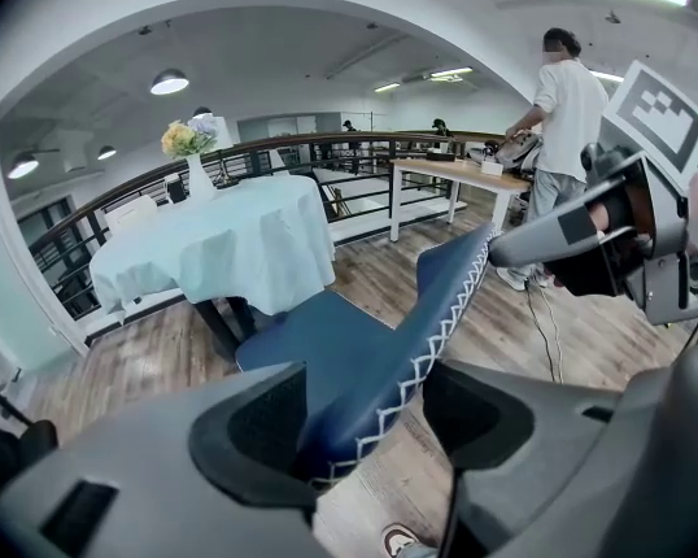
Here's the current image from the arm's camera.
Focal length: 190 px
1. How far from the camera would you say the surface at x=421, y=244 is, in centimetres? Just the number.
178
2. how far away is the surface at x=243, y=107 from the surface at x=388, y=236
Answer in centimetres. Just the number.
551
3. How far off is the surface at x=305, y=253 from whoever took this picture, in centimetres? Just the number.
65
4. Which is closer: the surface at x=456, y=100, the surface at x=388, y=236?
surface at x=388, y=236
